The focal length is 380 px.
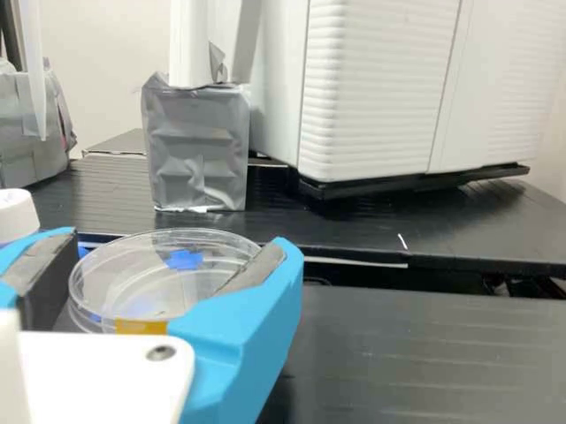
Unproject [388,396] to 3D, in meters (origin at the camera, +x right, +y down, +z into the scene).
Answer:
(0.042, 0.076, 0.160)

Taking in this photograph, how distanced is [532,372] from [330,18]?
264 millimetres

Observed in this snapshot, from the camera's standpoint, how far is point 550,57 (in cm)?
41.8

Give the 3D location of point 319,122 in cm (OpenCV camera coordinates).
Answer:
(2.8, -7.6, 32.5)

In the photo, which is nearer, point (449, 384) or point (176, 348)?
point (176, 348)

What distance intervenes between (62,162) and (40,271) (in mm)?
416

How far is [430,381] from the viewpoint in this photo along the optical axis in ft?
0.554

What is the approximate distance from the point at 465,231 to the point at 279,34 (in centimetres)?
24.8

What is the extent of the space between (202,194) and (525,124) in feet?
1.199

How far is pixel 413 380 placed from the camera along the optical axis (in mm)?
169

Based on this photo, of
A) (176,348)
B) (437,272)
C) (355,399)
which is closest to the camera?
(176,348)

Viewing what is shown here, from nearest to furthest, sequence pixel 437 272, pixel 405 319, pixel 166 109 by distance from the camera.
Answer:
pixel 405 319 < pixel 437 272 < pixel 166 109

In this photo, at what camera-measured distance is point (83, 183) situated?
43.6 centimetres

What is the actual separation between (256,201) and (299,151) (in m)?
0.077

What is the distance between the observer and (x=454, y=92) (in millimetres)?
367

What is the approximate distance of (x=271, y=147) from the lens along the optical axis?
0.406m

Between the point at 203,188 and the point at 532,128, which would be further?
the point at 532,128

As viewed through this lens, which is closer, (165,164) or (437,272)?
(437,272)

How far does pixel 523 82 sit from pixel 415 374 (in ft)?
1.214

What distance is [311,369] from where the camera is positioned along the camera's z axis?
0.172 m

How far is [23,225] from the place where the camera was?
264mm

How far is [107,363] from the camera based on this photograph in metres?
0.065

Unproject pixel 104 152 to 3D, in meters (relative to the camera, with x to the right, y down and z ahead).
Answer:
(-0.291, -0.095, 0.621)
